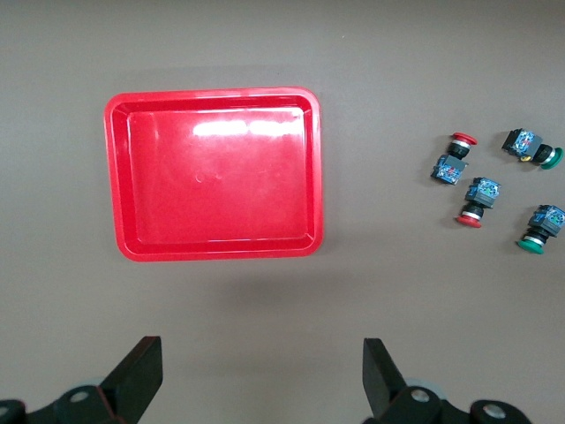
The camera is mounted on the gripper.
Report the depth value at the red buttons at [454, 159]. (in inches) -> 21.0 inches
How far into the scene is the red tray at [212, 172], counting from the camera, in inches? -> 22.0 inches
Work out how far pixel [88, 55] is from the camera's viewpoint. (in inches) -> 21.0 inches
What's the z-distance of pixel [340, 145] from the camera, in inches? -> 21.9 inches
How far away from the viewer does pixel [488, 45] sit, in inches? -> 21.1 inches
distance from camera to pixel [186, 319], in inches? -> 23.5 inches
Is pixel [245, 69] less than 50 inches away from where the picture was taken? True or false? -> true
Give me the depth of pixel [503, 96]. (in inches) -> 21.6 inches
